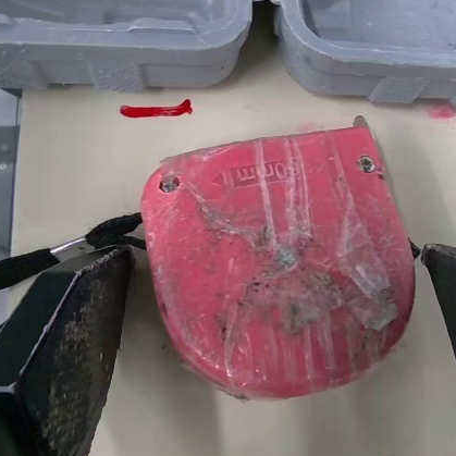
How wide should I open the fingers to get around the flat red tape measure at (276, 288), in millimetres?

54 millimetres

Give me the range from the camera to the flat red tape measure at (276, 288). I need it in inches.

3.3 inches

